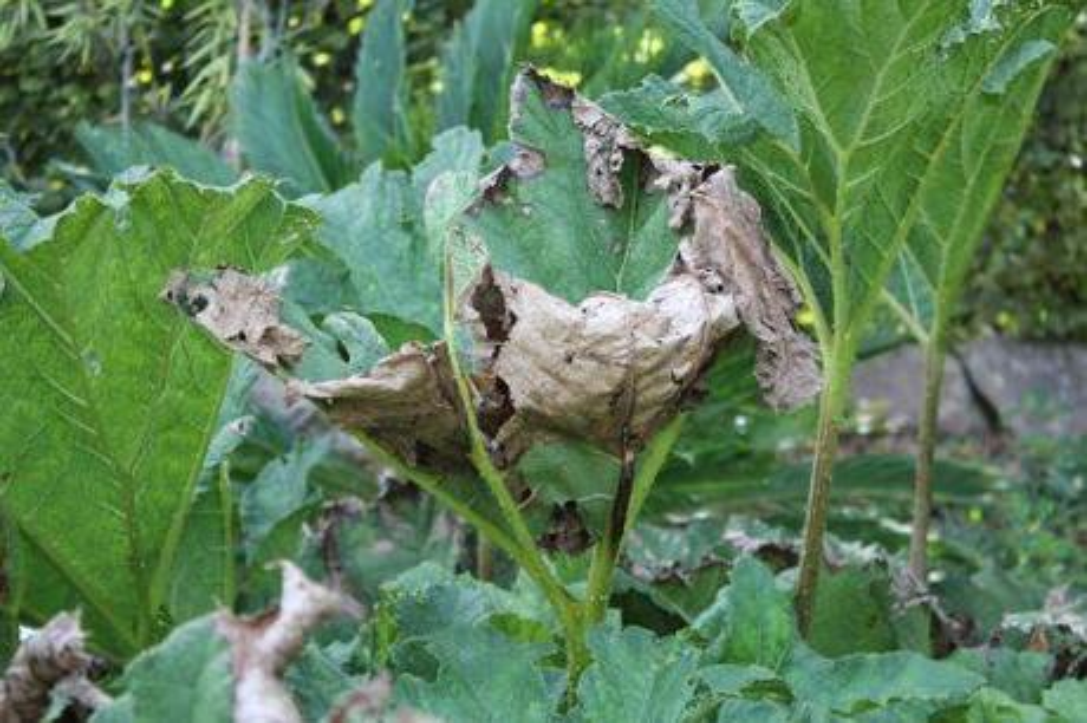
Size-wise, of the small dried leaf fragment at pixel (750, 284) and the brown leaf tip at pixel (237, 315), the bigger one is the small dried leaf fragment.
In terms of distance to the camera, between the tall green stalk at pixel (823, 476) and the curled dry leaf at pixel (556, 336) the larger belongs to the tall green stalk.
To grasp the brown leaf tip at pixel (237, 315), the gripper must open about 0.07 m.
